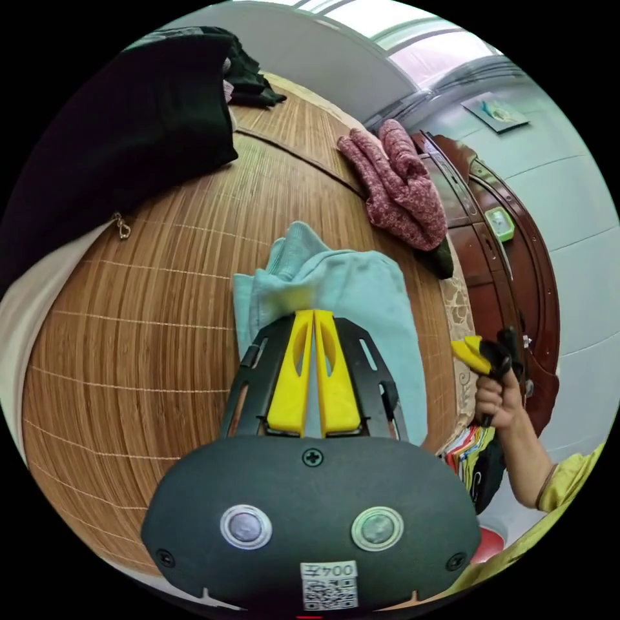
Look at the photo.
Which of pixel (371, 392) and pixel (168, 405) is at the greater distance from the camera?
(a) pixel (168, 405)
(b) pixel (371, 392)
a
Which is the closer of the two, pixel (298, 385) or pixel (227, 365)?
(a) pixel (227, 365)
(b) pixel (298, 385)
b
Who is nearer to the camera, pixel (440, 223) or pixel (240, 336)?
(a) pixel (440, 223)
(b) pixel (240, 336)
b
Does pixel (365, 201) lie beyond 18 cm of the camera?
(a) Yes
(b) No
a
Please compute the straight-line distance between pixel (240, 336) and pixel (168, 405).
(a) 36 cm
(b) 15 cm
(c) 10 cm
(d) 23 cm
c
